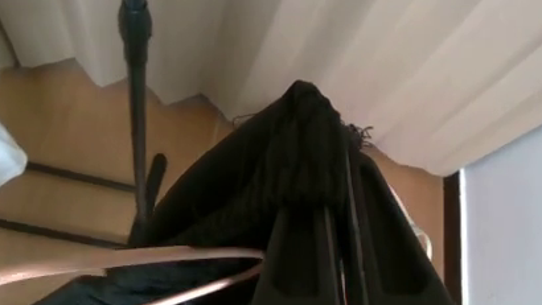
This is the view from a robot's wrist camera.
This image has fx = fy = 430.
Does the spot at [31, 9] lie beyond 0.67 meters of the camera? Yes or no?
Yes.
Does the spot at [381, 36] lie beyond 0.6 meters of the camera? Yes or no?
Yes.
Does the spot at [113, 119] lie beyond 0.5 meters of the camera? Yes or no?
Yes.
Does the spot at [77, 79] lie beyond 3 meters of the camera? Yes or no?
No.
